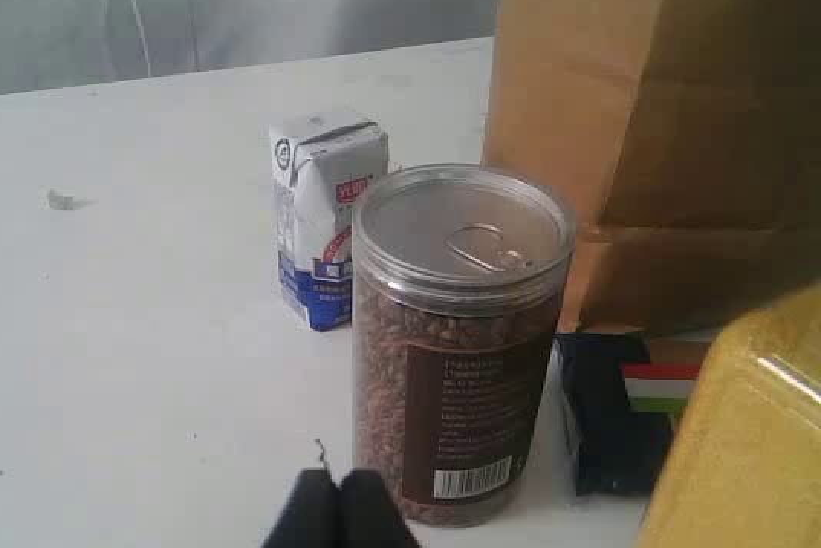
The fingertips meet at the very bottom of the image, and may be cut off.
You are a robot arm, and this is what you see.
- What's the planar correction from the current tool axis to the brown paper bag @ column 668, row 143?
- right by 13.4 cm / up by 3.2 cm
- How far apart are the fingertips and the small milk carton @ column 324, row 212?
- around 24.7 cm
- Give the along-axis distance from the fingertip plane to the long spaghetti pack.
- around 17.5 cm
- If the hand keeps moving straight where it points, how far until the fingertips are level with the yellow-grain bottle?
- around 7.4 cm
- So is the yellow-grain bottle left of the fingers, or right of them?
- right
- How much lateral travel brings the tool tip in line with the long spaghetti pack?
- right by 11.5 cm
